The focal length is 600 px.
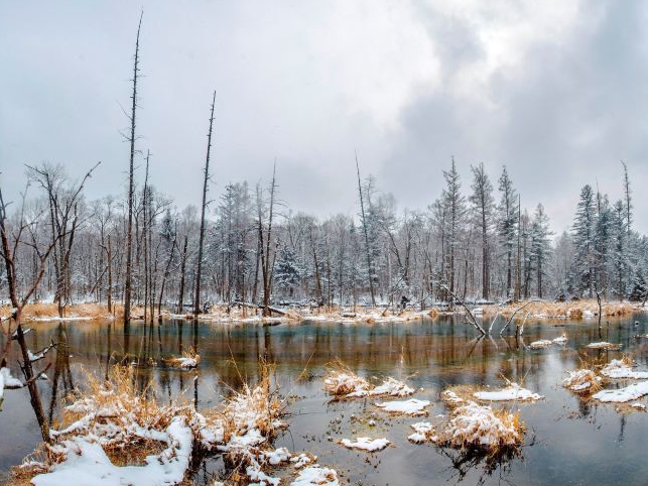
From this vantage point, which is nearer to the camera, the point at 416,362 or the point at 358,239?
the point at 416,362

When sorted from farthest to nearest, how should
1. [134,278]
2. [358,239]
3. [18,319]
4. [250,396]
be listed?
[358,239] → [134,278] → [250,396] → [18,319]

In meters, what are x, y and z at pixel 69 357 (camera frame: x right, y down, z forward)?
(-7.03, 3.17, 15.39)

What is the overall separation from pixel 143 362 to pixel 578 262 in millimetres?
48869

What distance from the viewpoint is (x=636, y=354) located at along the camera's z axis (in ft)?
64.5

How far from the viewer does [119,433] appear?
7.86 m

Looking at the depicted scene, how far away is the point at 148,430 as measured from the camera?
8.07m

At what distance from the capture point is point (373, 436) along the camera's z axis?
9646 mm

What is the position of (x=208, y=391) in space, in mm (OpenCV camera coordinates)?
(-2468, 3057, 12186)

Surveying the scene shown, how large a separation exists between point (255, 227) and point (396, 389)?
35.7 meters

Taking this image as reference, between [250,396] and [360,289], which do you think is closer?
[250,396]

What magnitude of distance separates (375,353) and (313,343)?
10.0ft

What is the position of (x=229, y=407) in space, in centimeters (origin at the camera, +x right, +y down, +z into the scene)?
(-151, 250, 909)

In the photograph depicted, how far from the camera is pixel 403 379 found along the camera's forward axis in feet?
47.0

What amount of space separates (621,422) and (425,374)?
4395 mm

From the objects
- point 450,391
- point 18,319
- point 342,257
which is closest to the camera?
point 18,319

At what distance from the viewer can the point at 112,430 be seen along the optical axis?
7.85 m

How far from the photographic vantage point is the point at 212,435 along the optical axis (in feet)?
26.7

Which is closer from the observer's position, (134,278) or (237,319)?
(237,319)

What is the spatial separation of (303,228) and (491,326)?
43178 millimetres

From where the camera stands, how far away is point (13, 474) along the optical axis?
693cm

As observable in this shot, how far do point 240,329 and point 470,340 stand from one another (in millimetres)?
8879

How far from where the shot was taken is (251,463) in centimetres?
742
